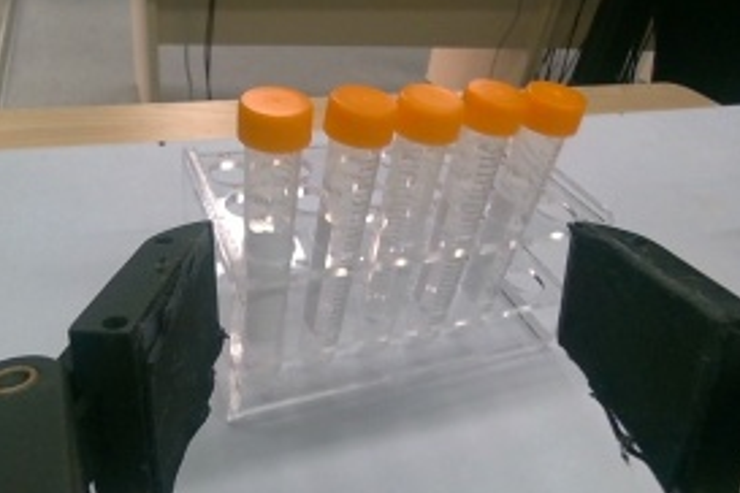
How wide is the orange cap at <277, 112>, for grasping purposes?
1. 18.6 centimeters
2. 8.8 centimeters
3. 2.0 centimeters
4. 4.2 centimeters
3.

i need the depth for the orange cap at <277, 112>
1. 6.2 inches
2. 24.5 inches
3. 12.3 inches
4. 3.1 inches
1.

